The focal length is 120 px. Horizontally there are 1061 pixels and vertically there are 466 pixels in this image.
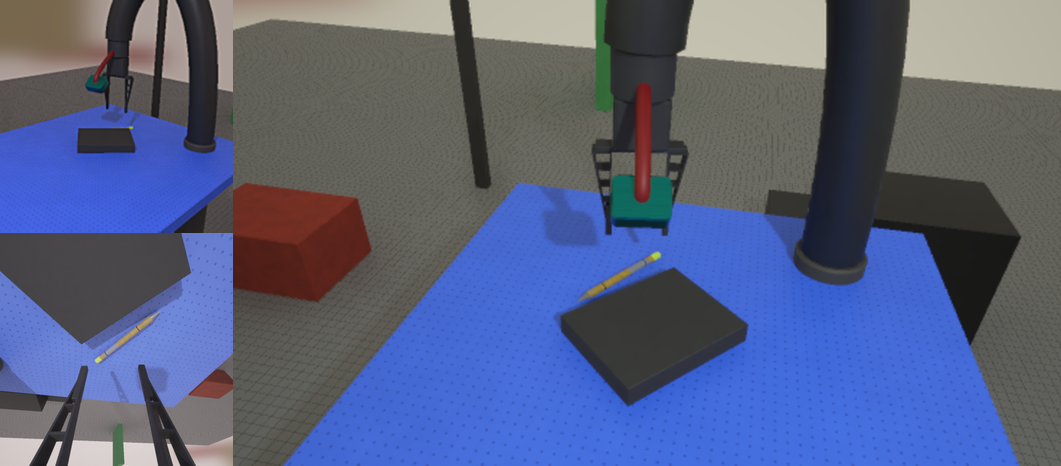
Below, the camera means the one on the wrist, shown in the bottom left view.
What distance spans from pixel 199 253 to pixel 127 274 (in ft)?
0.28

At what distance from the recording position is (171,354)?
8.67 inches

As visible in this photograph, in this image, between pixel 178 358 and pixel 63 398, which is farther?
pixel 63 398

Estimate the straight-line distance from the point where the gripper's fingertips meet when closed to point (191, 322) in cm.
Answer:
14.1

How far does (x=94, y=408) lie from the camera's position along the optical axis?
90.54 inches

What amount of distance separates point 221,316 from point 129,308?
0.476 feet

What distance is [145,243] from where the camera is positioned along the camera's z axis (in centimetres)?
10.4

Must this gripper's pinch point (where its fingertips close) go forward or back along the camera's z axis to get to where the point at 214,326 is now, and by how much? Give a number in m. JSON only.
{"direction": "forward", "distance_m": 0.051}

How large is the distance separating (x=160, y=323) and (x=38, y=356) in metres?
0.22

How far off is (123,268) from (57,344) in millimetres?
153

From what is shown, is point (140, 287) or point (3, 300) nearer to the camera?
point (140, 287)

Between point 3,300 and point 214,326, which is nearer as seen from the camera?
point 3,300

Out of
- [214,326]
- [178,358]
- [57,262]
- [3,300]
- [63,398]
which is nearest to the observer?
[57,262]

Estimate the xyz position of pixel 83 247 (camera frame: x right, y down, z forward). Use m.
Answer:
(-0.029, -0.090, 0.105)

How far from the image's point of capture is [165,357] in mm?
224

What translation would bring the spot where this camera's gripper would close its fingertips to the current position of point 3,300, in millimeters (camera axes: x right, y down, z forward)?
(-142, -84, 19)

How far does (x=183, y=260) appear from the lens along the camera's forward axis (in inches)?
4.42

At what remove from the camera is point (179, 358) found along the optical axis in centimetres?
22.7

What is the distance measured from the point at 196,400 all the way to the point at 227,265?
8.839ft

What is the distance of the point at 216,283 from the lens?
0.15 meters

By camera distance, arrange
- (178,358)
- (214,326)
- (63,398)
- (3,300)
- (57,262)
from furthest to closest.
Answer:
(63,398)
(178,358)
(214,326)
(3,300)
(57,262)

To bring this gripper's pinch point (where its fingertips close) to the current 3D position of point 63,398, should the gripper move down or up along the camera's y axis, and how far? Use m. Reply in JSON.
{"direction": "down", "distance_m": 0.585}

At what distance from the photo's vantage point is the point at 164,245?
0.10 m

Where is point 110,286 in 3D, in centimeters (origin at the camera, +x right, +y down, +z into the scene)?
(-0.6, -6.7, 12.4)

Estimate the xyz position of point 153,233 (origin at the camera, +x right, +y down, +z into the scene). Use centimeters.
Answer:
(3.2, -9.8, 10.0)

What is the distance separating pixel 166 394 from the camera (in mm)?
308

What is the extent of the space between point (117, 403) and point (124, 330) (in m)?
2.26
